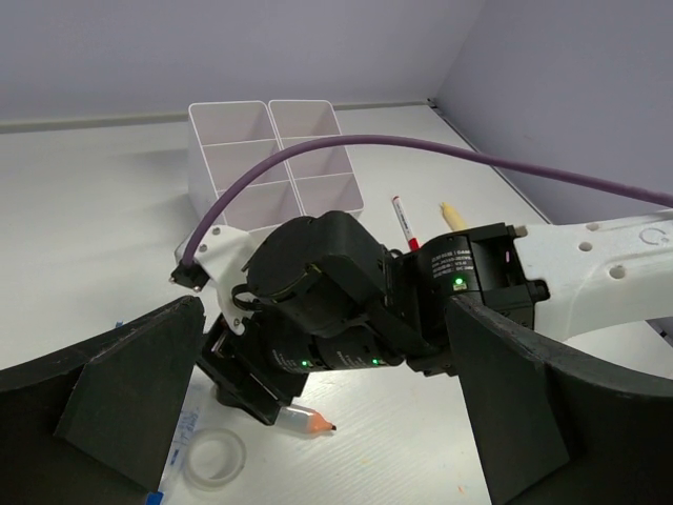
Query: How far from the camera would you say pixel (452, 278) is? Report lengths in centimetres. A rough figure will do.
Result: 24 cm.
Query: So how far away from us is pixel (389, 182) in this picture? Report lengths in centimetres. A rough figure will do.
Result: 71 cm.
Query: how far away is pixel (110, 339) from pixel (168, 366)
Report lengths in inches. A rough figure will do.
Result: 1 in.
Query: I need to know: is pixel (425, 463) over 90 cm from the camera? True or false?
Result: False.
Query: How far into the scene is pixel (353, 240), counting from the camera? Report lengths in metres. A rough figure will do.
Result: 0.23 m.
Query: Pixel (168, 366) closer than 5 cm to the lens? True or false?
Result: False.
